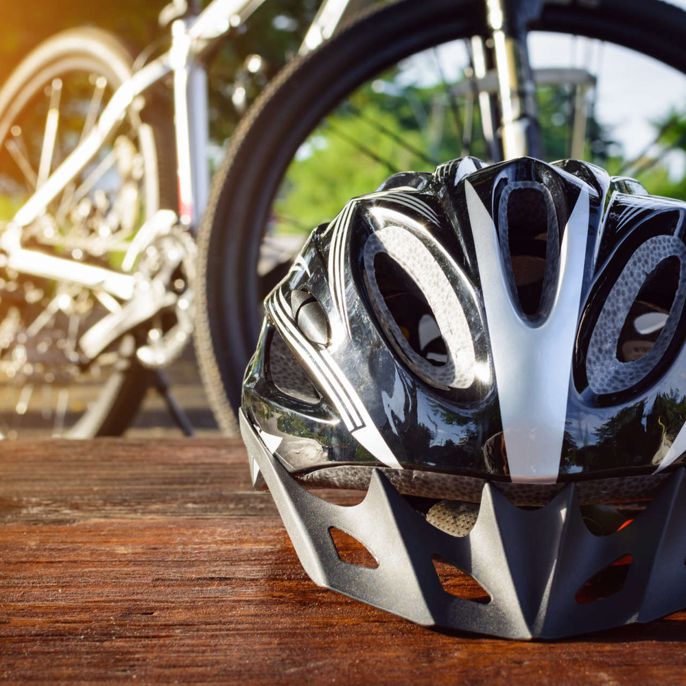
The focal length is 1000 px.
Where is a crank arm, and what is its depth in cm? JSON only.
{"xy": [125, 318], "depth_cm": 154.8}
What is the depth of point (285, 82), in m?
1.197
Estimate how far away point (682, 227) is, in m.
0.739
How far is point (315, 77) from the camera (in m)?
1.187
